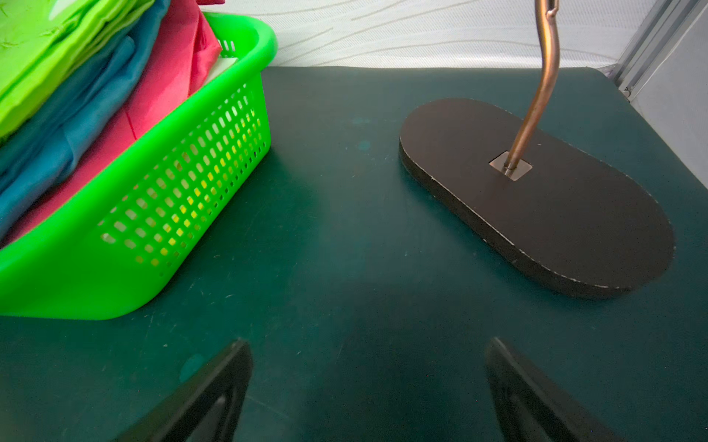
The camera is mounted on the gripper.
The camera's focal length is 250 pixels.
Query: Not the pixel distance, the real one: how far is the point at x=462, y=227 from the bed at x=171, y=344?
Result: I don't see the bed anywhere in the frame.
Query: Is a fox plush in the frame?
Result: No.
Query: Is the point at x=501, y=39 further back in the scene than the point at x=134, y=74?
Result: Yes.
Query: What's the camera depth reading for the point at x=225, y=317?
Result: Approximately 17 cm.
